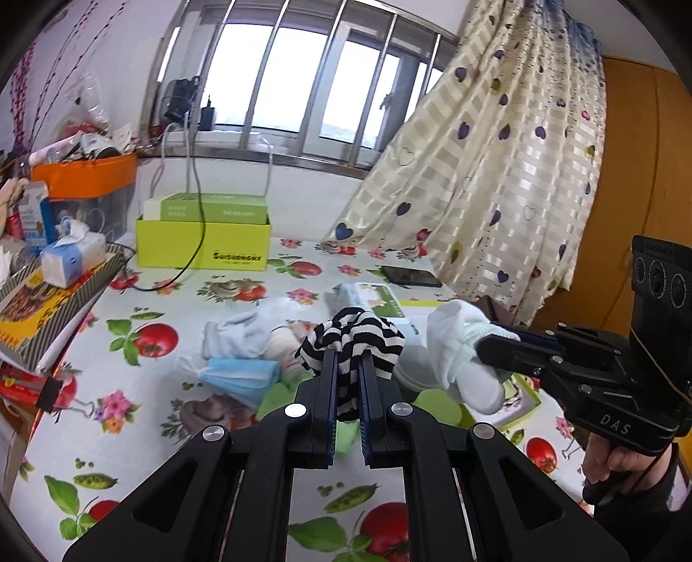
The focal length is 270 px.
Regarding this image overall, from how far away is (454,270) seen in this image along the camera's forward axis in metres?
0.80

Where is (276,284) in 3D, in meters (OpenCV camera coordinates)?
(-0.126, -0.010, 0.485)

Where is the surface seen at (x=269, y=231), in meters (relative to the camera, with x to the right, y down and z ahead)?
(-0.140, -0.111, 0.477)

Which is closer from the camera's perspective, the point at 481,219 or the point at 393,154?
the point at 393,154

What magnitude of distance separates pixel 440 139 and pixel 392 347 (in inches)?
24.37

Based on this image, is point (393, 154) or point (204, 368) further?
point (393, 154)

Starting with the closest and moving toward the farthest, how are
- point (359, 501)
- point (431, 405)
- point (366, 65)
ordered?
point (359, 501) → point (431, 405) → point (366, 65)

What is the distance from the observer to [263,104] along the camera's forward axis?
59.9 cm

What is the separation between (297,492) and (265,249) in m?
0.42

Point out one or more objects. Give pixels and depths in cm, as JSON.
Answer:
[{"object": "lime-yellow open cardboard box", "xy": [203, 251], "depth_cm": 44.8}, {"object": "worktop", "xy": [155, 431], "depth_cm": 18.5}, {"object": "black-and-white striped fabric sock", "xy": [353, 342], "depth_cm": 12.6}]

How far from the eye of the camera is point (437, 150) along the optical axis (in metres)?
0.56

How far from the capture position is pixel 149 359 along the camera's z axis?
255 mm

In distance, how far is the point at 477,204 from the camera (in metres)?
0.71

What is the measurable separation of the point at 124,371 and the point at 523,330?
38.9 cm

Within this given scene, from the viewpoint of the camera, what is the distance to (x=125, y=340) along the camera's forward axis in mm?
260

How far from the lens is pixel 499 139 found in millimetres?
595

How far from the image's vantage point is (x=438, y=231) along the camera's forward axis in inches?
30.37

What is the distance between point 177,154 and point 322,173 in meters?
0.38
